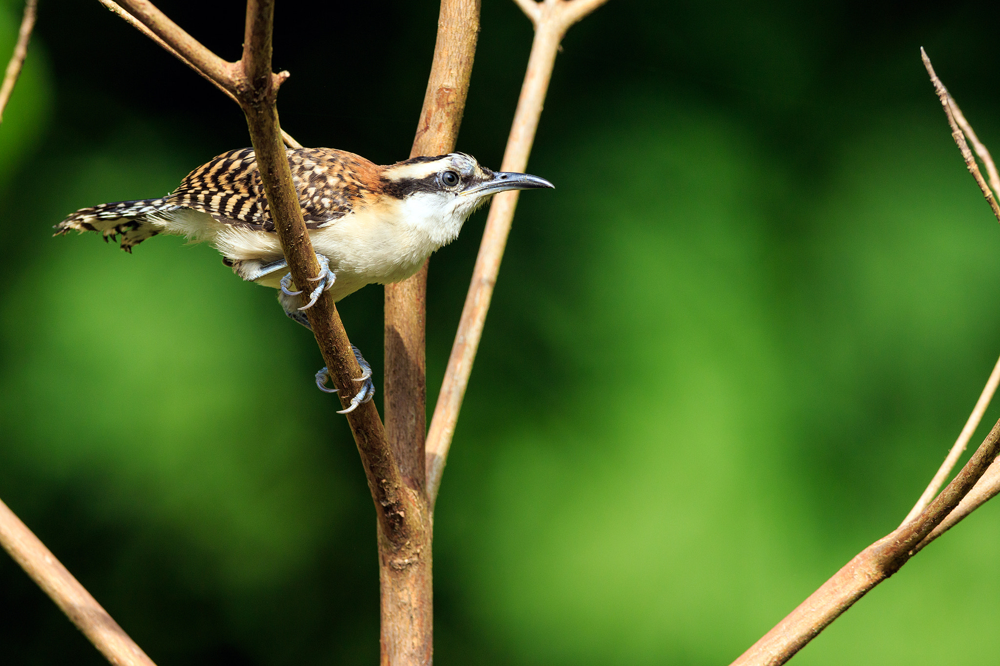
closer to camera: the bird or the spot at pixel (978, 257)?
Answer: the bird
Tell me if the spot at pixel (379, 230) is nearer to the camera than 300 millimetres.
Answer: nope
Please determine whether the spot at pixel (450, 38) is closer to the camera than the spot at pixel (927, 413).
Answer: yep
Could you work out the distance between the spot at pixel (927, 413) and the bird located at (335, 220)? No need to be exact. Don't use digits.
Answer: three hundred seven millimetres
